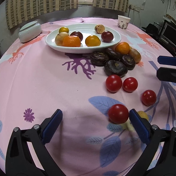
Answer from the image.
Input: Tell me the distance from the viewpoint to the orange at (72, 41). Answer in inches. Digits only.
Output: 6.8
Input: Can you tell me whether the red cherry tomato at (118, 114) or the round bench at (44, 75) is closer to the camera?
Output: red cherry tomato
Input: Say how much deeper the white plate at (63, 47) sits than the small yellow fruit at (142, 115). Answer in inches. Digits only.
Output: 2.5
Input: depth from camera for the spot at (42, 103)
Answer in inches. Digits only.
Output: 5.3
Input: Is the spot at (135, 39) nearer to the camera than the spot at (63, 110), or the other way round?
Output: spot at (63, 110)
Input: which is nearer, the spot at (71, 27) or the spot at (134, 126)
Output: spot at (134, 126)
